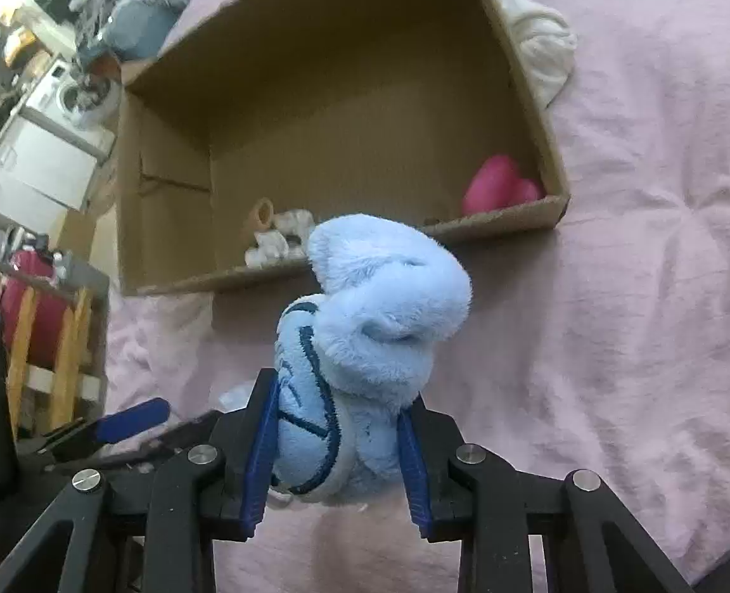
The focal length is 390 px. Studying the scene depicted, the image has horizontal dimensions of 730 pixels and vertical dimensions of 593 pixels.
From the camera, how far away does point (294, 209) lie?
291 mm

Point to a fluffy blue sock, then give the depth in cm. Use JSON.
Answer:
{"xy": [372, 326], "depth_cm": 9.1}

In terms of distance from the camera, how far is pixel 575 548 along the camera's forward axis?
0.177ft

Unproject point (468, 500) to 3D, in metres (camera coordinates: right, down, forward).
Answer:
(0.022, 0.041, 0.070)

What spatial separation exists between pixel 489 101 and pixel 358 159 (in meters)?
0.10

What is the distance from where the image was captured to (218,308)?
1.010ft

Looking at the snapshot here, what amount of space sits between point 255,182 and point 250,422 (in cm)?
26.9

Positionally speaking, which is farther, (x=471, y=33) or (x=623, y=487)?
(x=471, y=33)

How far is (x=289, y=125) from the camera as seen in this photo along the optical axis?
0.30m

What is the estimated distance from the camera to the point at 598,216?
0.20m

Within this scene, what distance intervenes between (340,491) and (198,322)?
0.836ft

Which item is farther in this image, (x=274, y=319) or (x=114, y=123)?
(x=114, y=123)

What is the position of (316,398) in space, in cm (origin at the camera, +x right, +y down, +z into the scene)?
(-1.3, 2.7, 10.0)

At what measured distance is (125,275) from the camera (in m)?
0.25

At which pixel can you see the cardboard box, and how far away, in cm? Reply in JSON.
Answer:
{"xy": [341, 111], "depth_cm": 27.8}

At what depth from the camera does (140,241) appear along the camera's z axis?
265 mm

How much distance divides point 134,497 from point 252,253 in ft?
0.73

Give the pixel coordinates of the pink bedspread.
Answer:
(689, 225)

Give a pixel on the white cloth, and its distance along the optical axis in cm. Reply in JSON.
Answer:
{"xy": [544, 41], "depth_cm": 21.1}

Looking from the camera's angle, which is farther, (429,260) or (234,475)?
(429,260)

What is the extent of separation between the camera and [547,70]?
0.727 feet
